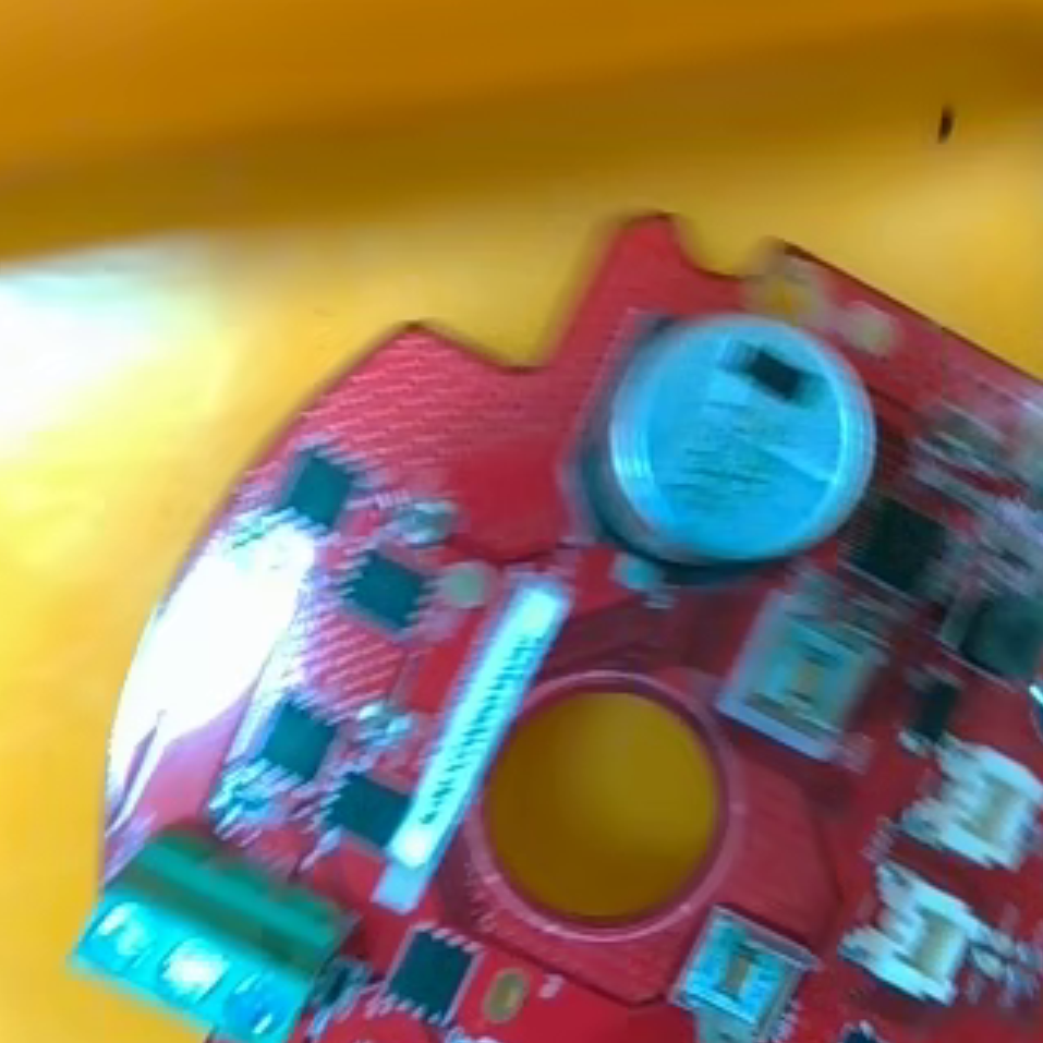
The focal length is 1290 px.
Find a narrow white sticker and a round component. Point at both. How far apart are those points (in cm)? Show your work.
Narrow white sticker: at (524, 632), depth ≈ 10.1 cm
Round component: at (802, 452), depth ≈ 9.4 cm
Gap across the image ≈ 2.4 cm
Depth gap = 10.1 − 9.4 = 0.7 cm
Straight-line distance = √(gap across the image² + depth gap²) = √(2.4² + 0.7²) = 2.5 cm
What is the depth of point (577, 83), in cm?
10.2
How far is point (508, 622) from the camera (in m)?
0.10
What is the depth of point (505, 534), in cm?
10.0
